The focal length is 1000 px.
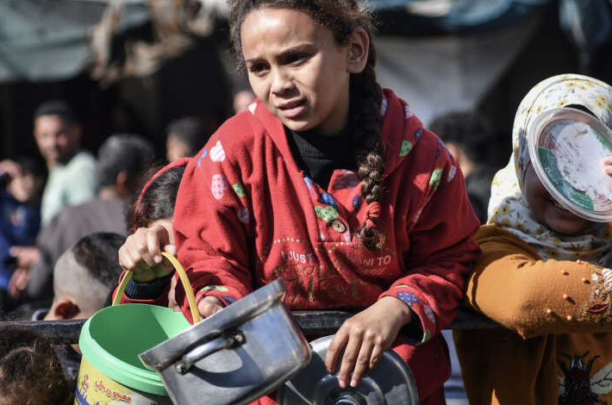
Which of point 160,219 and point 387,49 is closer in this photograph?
point 160,219

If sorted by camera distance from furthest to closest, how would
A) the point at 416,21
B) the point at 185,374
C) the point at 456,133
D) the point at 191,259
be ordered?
the point at 416,21
the point at 456,133
the point at 191,259
the point at 185,374

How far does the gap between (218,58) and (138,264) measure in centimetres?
888

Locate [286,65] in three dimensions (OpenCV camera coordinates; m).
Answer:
(-0.04, -0.30, 2.19)

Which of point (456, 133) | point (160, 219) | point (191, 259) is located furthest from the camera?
point (456, 133)

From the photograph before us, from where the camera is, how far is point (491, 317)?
2.14m

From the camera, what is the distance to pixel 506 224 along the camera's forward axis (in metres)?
2.46

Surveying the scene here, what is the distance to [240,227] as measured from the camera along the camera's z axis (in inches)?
87.8

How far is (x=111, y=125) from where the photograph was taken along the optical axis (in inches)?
431

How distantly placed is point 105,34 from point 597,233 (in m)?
6.89

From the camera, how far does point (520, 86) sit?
10132 millimetres

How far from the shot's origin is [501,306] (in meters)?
2.10

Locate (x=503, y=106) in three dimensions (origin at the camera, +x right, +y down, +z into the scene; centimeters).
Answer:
(203, -99, 1029)

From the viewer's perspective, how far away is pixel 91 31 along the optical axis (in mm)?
8974

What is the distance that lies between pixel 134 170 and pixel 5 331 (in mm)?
3990

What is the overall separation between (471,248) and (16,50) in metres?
7.41

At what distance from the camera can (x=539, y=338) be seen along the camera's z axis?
2.27 metres

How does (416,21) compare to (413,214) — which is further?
(416,21)

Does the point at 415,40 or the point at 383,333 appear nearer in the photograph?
the point at 383,333

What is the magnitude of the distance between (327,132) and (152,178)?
79 cm

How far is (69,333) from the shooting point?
202 centimetres

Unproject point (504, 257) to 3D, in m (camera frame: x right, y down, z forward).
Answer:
(0.44, 0.12, 2.23)

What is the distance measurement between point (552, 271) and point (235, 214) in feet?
2.27
